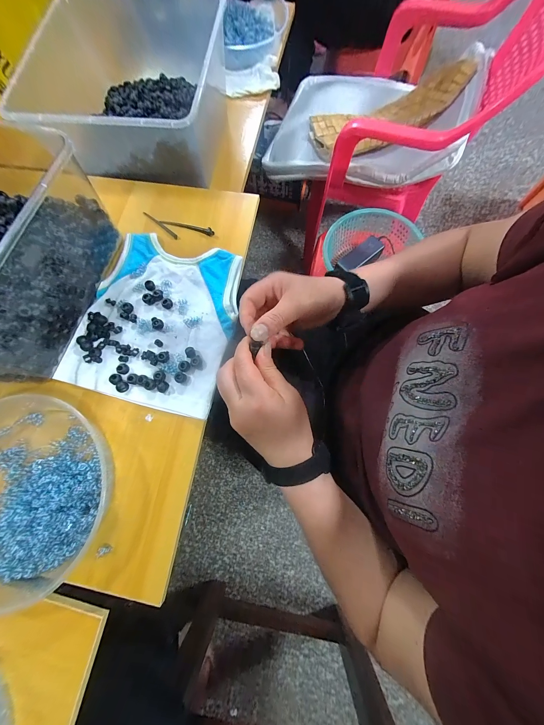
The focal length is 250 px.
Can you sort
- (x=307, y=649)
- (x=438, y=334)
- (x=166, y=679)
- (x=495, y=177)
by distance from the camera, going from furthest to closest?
1. (x=495, y=177)
2. (x=307, y=649)
3. (x=166, y=679)
4. (x=438, y=334)

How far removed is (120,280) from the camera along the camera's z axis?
387mm

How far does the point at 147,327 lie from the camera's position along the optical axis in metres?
0.371

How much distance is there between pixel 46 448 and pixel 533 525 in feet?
1.619

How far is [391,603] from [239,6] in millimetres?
1051

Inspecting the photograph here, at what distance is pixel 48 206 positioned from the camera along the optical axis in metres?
0.364

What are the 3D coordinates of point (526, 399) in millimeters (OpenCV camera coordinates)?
(172, 25, 168)

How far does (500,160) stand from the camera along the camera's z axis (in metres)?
1.002

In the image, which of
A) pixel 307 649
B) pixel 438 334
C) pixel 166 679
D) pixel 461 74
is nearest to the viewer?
pixel 438 334

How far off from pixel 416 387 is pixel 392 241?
56.3 cm

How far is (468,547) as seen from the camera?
170mm

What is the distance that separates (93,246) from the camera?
351mm

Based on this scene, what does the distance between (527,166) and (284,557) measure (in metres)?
1.695

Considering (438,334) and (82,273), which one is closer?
(438,334)

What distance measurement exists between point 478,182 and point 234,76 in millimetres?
1019

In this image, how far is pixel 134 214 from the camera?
16.74 inches

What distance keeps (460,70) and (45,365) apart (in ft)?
3.380

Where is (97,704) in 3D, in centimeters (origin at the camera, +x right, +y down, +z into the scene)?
(-24.8, 48.6, 35.4)

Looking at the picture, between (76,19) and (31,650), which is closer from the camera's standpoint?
(31,650)

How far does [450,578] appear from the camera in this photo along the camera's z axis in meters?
0.177

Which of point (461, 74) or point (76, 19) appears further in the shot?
point (461, 74)

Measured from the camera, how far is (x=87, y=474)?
1.037 ft

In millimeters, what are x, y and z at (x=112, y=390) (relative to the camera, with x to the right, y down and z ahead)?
(-226, 39, 353)
